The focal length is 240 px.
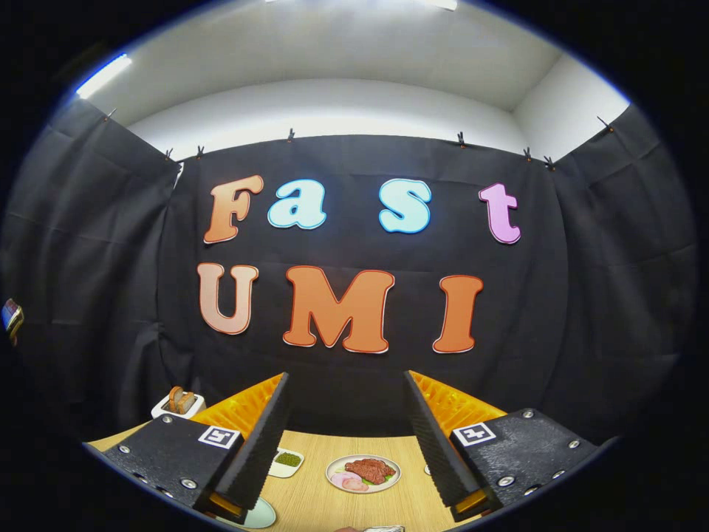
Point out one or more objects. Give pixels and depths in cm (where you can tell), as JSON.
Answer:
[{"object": "small white dish", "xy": [287, 462]}, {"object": "round plate", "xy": [362, 473]}, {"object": "small white toaster", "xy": [178, 403], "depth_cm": 43.9}, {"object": "wooden table", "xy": [342, 502]}]

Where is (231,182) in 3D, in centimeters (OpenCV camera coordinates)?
(-52.6, -42.1, 89.1)

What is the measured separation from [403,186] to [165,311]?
1.171m

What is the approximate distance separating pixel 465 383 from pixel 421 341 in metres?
0.266

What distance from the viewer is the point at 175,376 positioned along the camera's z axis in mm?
794

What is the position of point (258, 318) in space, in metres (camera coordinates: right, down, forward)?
(-0.346, 0.212, 0.801)

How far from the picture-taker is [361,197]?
834mm

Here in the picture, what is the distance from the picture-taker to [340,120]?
0.953 metres

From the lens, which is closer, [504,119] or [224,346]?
[224,346]

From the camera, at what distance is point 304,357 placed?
765 millimetres

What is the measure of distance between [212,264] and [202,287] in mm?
113

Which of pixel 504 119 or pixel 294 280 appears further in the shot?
pixel 504 119

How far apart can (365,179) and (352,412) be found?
0.980m

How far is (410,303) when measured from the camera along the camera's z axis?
2.511 ft

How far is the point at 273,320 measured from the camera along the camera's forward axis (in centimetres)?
79.5

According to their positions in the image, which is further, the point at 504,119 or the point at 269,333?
the point at 504,119

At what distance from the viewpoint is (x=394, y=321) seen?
760 mm

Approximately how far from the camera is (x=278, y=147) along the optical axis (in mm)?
903
